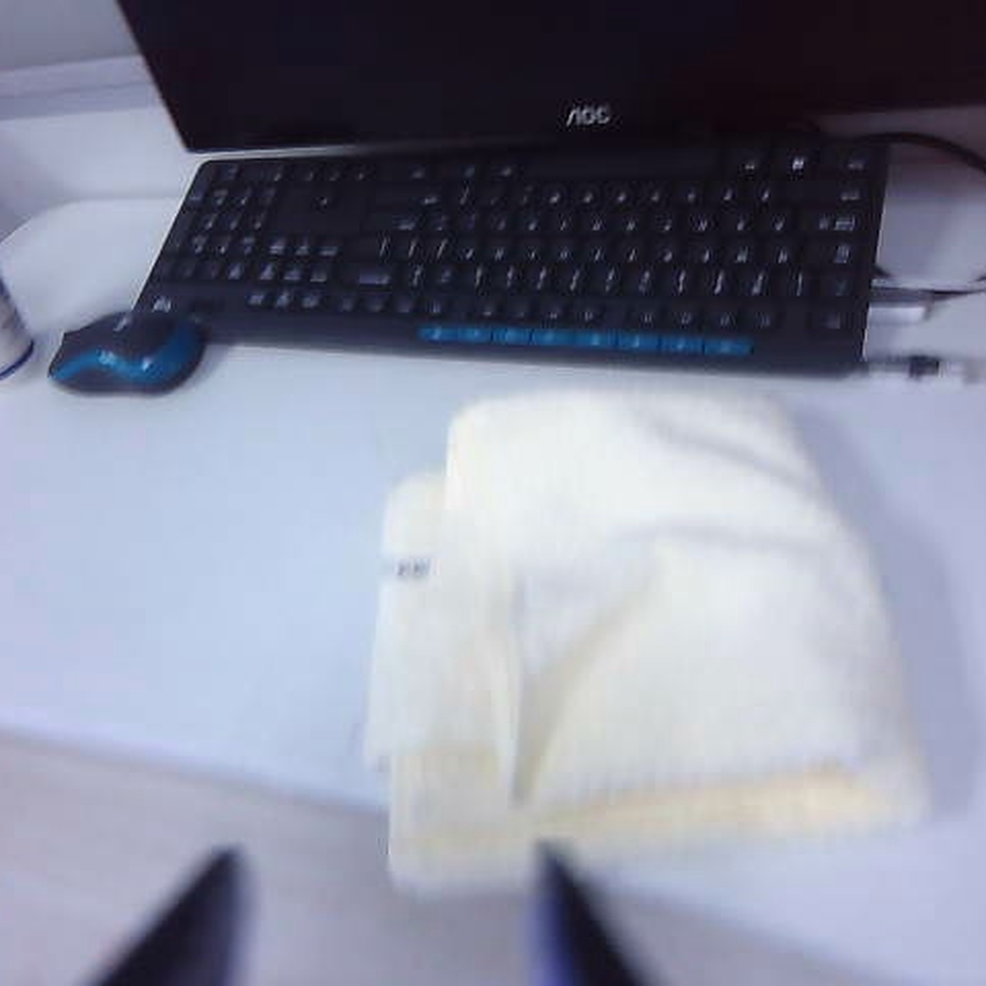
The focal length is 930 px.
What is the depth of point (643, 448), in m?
0.380
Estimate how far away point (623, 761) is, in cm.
31.2
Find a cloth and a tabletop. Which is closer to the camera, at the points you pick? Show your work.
Cloth: at (639, 619), depth ≈ 32.9 cm
Tabletop: at (128, 557), depth ≈ 47.5 cm
Depths: 32.9 < 47.5
Closer to the camera: cloth
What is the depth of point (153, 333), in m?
0.557
